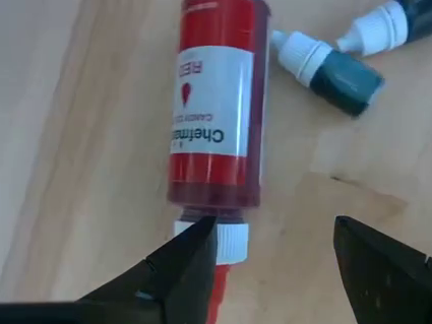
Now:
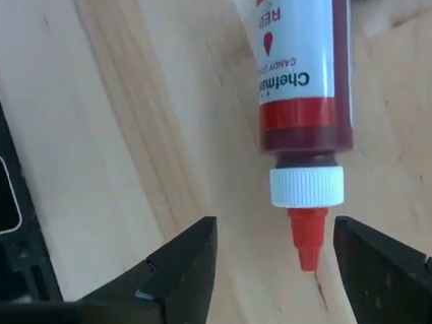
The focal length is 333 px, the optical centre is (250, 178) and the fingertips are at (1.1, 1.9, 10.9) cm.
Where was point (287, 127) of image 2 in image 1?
[195, 181]
